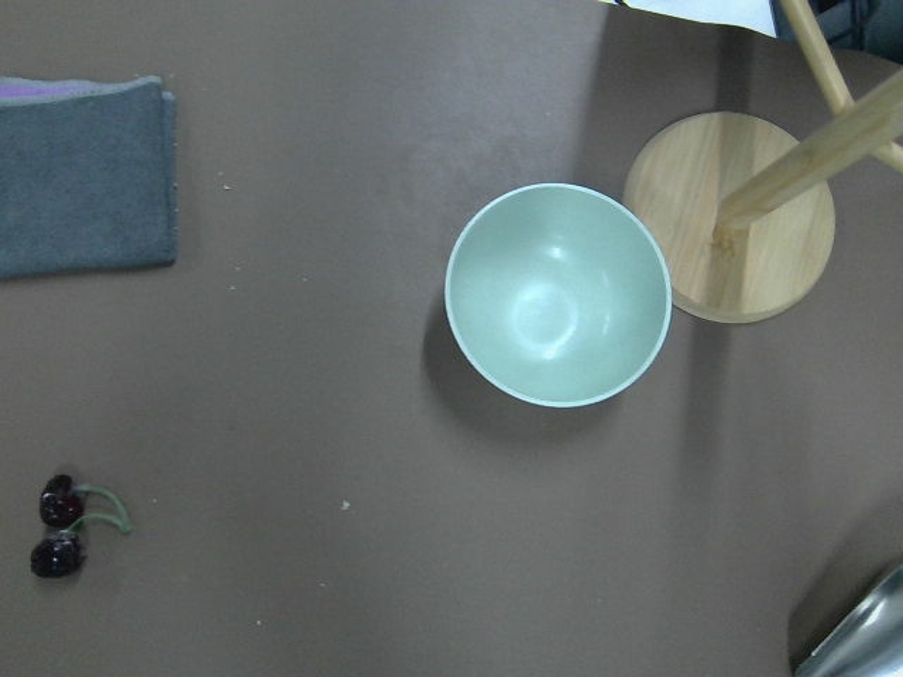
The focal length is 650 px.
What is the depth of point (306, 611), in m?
0.393
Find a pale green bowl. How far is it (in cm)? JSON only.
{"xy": [559, 282], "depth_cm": 42.8}
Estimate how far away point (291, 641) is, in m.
0.390
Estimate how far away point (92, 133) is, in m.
0.418
